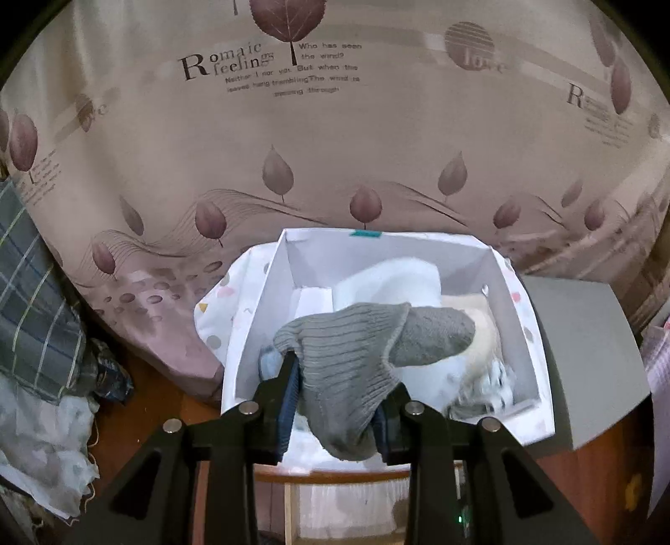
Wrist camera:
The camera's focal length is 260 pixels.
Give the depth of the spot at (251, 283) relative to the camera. approximately 0.411 m
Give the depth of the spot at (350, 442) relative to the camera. approximately 0.090 m
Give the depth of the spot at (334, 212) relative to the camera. approximately 0.454 m
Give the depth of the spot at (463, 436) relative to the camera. approximately 0.065 m
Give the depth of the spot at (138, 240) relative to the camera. approximately 0.400 m
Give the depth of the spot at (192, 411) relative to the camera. approximately 0.707 m
